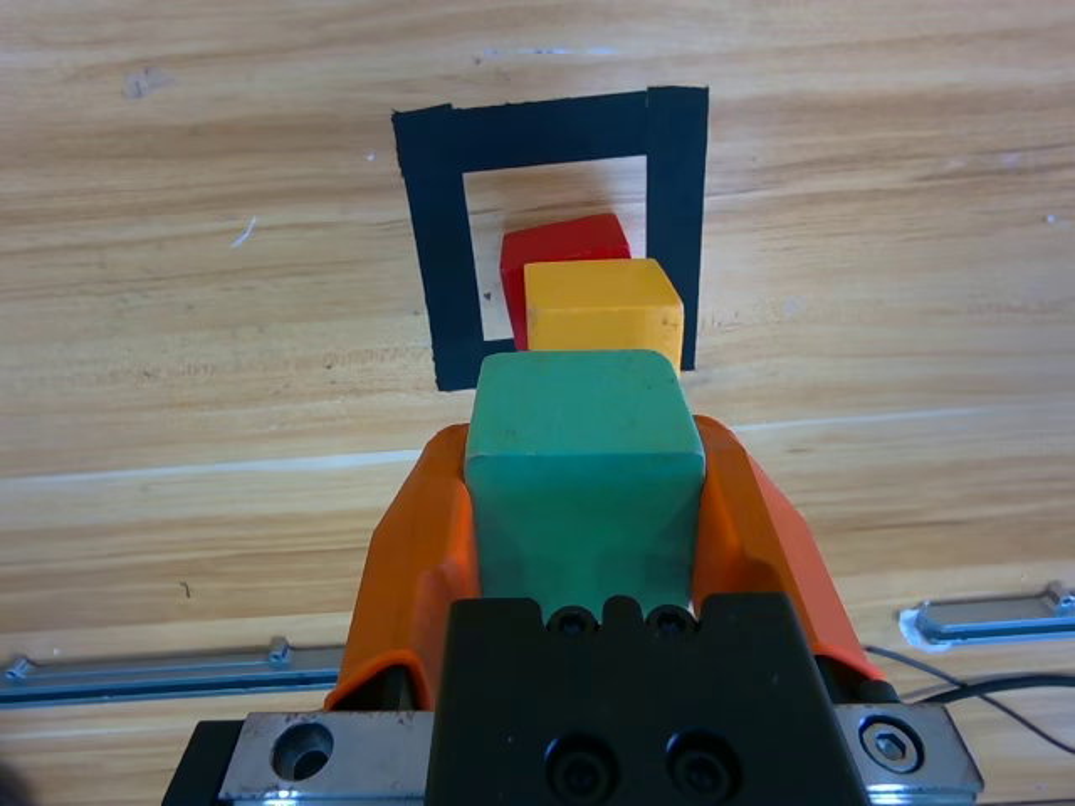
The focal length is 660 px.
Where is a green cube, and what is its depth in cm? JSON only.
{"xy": [582, 474], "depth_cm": 11.3}
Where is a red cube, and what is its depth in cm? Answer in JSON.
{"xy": [555, 249], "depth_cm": 21.3}
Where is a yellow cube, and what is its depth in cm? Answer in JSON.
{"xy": [602, 309], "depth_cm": 15.9}
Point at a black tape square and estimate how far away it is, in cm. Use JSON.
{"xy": [434, 252], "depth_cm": 23.7}
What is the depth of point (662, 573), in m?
0.123
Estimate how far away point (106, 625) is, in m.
0.327
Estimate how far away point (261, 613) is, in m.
0.325
